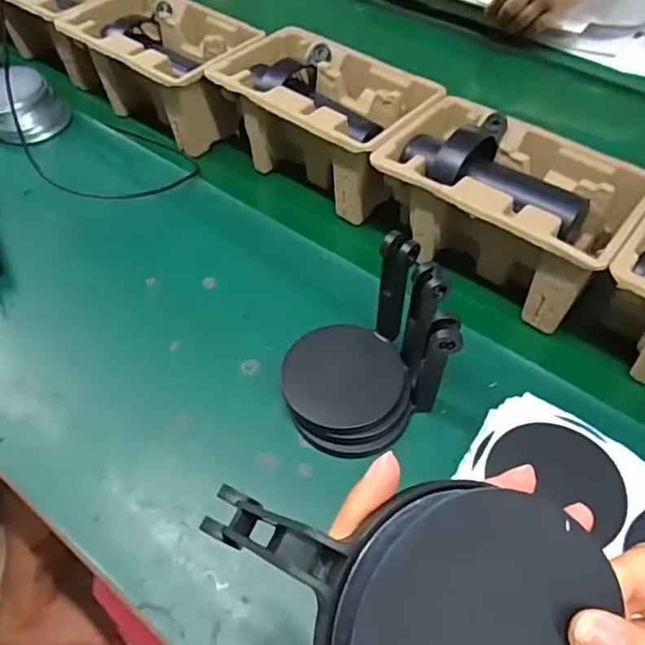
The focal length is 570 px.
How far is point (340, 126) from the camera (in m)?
0.59
